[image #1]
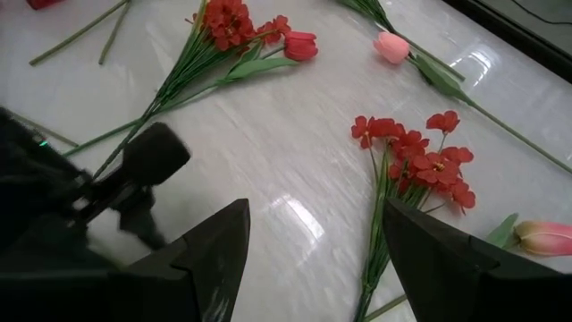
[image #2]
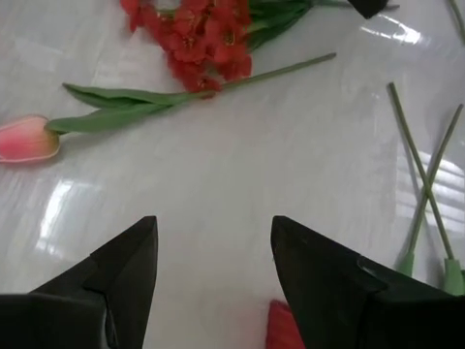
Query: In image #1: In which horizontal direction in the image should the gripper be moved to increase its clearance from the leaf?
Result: left
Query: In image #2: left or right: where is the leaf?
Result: left
